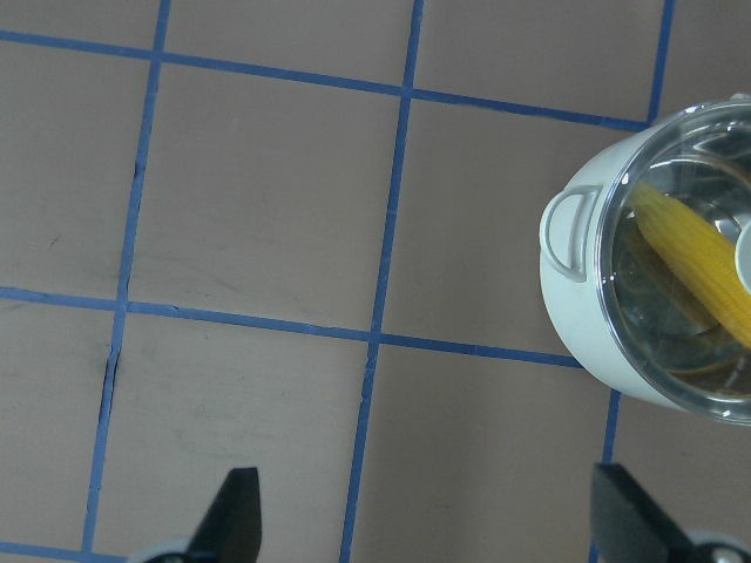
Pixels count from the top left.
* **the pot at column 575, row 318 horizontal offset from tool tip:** right by 14.8 centimetres
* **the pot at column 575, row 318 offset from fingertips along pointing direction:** 28.4 centimetres
